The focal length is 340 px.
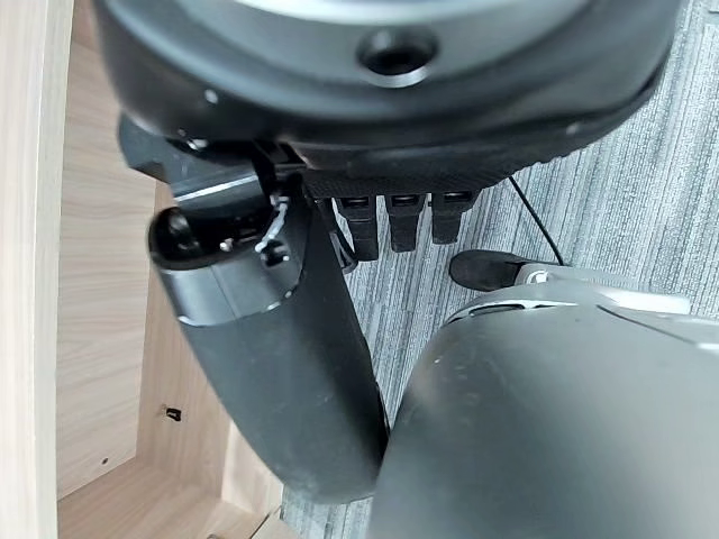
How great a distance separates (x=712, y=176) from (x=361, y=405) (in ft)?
2.156

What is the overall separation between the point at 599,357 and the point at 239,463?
737 millimetres

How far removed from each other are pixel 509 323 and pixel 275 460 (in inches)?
3.30

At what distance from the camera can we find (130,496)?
642 mm

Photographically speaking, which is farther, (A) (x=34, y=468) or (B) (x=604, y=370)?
(A) (x=34, y=468)

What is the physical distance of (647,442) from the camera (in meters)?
0.066

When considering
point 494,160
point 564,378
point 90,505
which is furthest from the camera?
point 90,505

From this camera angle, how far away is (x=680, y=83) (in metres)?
0.471

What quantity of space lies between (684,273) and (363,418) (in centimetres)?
63.1

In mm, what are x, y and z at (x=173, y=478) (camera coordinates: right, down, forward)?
(-384, 411, 709)

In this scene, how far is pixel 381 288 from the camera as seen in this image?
2.116 ft

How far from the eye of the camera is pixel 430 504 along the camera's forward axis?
0.227 feet

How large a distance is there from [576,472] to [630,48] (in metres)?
0.068

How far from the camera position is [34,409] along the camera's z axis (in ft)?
0.898

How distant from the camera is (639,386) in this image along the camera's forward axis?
81 millimetres

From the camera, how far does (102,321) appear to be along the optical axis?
2.028ft

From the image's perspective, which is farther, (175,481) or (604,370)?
(175,481)

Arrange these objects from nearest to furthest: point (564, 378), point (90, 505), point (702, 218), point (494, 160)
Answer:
point (494, 160)
point (564, 378)
point (702, 218)
point (90, 505)

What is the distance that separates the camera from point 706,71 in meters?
0.459

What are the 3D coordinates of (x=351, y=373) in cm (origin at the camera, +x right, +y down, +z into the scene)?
(-0.2, 2.1, 7.8)

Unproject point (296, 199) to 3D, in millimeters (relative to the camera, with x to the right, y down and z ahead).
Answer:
(-12, -15, 63)

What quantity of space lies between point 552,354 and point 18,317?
1.165 ft

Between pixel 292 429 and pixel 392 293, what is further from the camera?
pixel 392 293
